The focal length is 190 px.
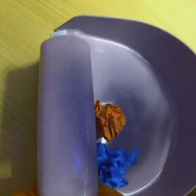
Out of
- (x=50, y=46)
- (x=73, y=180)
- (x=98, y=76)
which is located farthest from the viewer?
(x=98, y=76)

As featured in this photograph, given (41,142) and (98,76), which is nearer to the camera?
(41,142)

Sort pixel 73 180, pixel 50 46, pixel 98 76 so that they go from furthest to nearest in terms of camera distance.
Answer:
1. pixel 98 76
2. pixel 50 46
3. pixel 73 180

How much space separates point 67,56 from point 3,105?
67 mm

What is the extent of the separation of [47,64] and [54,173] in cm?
8.1

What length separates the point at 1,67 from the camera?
0.138 m

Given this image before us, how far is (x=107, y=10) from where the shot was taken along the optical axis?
20.7 centimetres

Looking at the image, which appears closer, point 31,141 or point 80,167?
point 80,167

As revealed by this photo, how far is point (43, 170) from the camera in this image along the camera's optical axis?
10.1 centimetres

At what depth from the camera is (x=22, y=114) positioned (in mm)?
140

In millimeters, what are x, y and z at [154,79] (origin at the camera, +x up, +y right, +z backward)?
(21, 59, -186)

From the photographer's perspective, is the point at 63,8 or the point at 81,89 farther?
the point at 63,8

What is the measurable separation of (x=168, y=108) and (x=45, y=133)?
0.444 ft

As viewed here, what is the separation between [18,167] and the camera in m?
0.129

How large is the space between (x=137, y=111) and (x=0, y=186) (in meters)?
0.143

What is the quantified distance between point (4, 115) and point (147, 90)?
0.134 meters

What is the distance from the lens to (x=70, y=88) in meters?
0.119

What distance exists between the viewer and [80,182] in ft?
0.340

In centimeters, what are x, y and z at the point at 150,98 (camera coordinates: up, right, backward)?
(0.0, 5.4, -18.4)

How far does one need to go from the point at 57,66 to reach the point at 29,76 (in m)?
0.040

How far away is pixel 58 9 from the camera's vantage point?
0.178 m

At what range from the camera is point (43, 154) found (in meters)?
0.105

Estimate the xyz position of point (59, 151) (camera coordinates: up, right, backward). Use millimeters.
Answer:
(-37, -22, -106)
